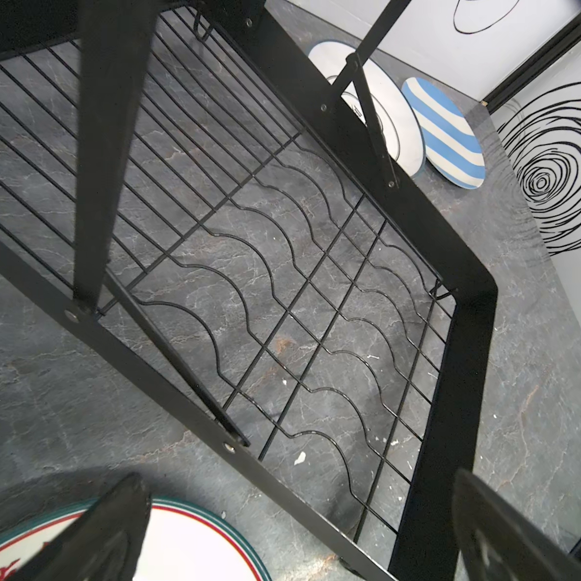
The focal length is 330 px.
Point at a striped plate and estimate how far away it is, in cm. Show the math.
Pixel: (454, 152)
Edges: (423, 79), (468, 188)
Apparent span = sqrt((468 - 423)^2 + (188 - 79)^2) = 118 px
Physical span ≈ 20.1 cm
Distance from the camera = focal length * physical span / apparent span = 330 * 20.1 / 118 = 56.2 cm
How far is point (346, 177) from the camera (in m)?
0.377
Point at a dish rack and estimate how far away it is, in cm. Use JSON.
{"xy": [179, 193], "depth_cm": 25.4}
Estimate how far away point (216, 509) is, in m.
0.209
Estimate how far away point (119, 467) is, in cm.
19.1
